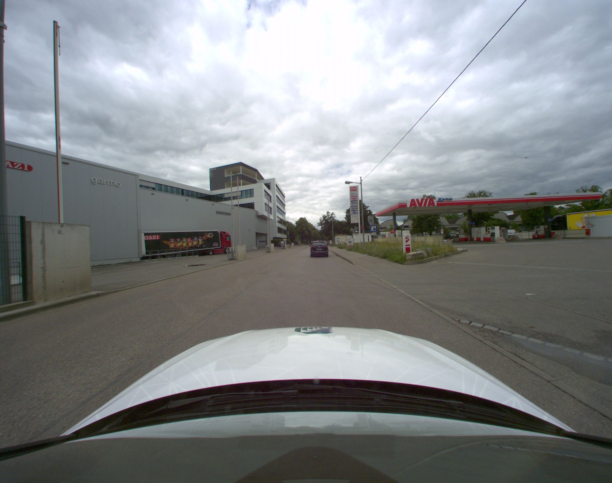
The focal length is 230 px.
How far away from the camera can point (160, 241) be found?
94.6 feet

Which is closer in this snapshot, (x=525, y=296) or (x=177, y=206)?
(x=525, y=296)

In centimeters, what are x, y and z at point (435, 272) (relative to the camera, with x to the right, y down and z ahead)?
(507, 130, 927)

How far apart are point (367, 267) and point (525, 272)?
20.2 ft

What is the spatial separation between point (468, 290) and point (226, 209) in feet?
149

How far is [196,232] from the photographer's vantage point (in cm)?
3394

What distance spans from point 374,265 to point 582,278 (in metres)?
7.52

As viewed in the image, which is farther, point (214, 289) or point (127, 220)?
point (127, 220)

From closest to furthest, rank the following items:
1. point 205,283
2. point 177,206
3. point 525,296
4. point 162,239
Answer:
point 525,296 → point 205,283 → point 162,239 → point 177,206

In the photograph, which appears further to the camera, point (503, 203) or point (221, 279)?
point (503, 203)

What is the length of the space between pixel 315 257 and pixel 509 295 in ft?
55.6

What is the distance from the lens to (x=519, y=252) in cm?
1448

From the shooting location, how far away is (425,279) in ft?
26.7

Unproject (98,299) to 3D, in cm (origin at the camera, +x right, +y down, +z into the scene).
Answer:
(-610, 168, 658)

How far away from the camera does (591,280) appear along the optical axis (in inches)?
257

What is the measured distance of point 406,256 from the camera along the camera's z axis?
42.1ft

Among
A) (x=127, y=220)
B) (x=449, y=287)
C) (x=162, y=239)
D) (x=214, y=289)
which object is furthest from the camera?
(x=162, y=239)

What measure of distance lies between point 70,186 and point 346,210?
63.1m

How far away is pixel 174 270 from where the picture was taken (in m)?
13.7

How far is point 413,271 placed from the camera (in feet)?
32.8

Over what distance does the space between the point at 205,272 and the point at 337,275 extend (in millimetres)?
7358

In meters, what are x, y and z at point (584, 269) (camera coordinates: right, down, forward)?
(10.01, 1.05, 8.36)

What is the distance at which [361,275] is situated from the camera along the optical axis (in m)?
9.86
